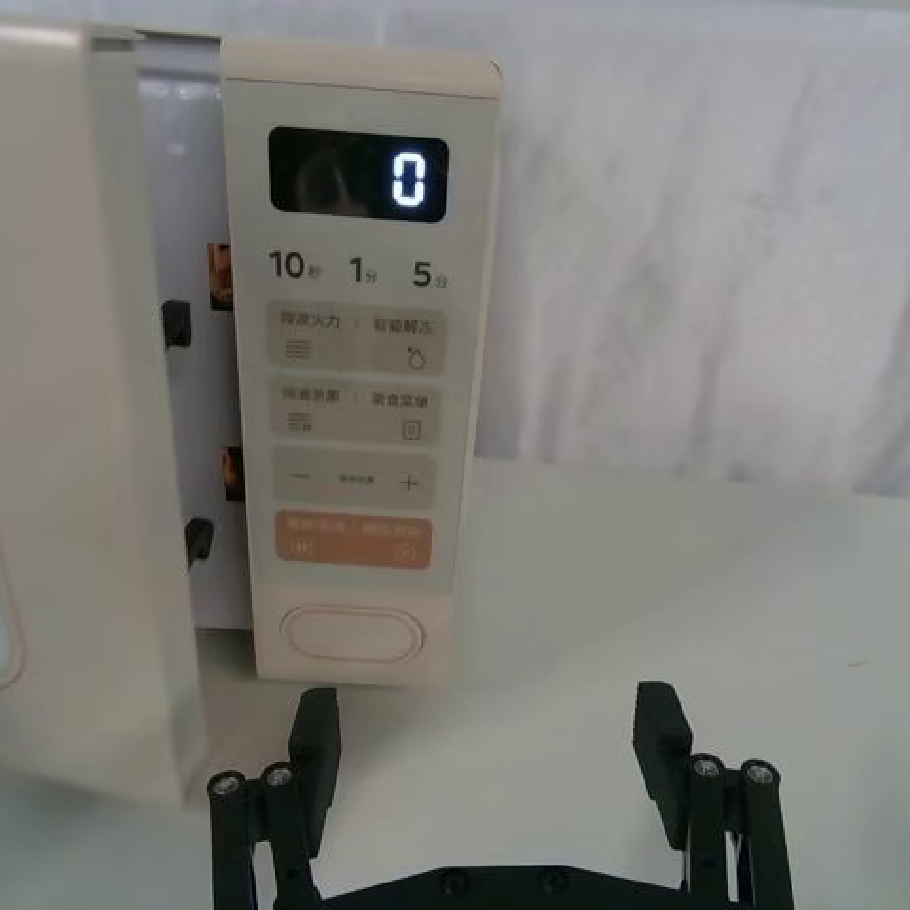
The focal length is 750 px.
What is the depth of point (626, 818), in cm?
31.5
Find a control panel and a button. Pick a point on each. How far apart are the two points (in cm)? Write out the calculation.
Control panel: pixel (355, 363), depth ≈ 27.7 cm
Button: pixel (349, 636), depth ≈ 34.2 cm
Difference in the image plane ≈ 11.7 cm
Depth difference = 34.2 − 27.7 = 6.5 cm
Distance = √(difference in the image plane² + depth difference²) = √(11.7² + 6.5²) = 13.4 cm
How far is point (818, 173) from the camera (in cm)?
52.8
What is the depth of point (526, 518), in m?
0.51
